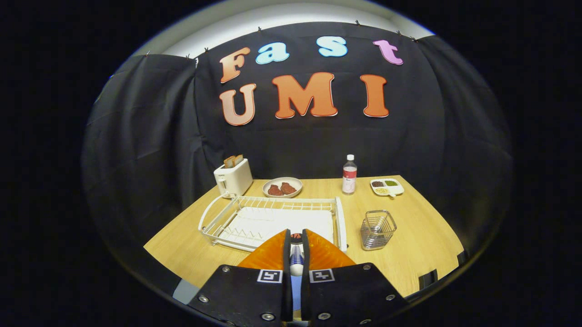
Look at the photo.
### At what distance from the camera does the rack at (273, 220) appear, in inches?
19.0 in

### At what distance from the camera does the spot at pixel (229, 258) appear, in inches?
12.3 in

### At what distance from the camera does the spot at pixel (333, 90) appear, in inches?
26.3 in

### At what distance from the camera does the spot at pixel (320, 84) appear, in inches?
26.0 in

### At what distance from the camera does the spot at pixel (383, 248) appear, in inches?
11.5 in

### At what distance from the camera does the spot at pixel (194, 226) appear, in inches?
17.1 in

